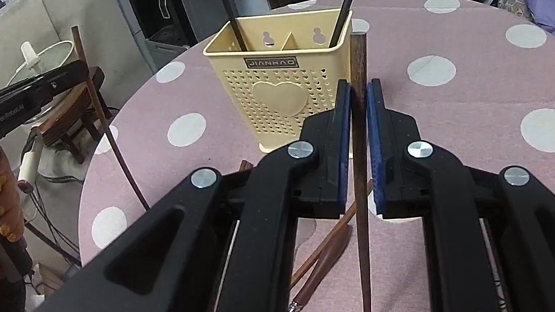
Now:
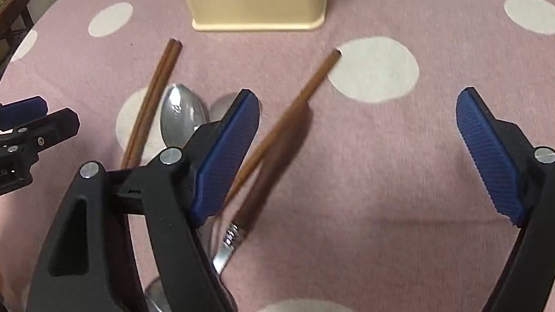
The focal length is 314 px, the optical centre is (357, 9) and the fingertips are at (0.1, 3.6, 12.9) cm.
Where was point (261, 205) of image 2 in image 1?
[313, 290]
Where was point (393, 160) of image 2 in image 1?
[404, 266]
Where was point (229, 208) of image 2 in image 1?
[292, 290]
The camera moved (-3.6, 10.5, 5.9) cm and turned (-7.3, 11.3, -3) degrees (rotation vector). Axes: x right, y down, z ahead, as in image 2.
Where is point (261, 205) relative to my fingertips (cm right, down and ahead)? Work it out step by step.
In image 1: (313, 290)
Lens distortion: too large to triangulate
Estimated depth ≈ 14.8 cm
Right of the camera ≈ -5.5 cm
Down from the camera ≈ 11.2 cm
From the fingertips = (right, down, depth) - fingertips = (-5.5, 11.2, 14.8) - (0.1, 3.6, 12.9) = (-5.6, 7.6, 1.9) cm
Is that point where the fingertips would close? no
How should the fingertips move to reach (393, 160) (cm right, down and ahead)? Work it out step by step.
In image 1: (404, 266)
Lens distortion: too large to triangulate
Estimated depth ≈ 17.5 cm
Right of the camera ≈ 2.2 cm
Down from the camera ≈ 9.2 cm
From the fingertips = (right, down, depth) - fingertips = (2.2, 9.2, 17.5) - (0.1, 3.6, 12.9) = (2.1, 5.6, 4.6) cm
Is that point where the fingertips would close? no
